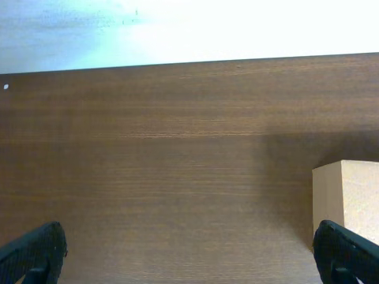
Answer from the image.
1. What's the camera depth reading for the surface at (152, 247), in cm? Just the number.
41.9
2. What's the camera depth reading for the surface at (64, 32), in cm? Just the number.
40.7
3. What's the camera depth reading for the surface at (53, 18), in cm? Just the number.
37.6
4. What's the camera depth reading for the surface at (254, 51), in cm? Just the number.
46.3
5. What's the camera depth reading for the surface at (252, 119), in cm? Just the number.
45.7
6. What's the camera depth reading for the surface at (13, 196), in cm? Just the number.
46.3
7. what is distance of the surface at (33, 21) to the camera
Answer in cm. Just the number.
38.1
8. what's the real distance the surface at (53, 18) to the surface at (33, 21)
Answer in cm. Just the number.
3.3
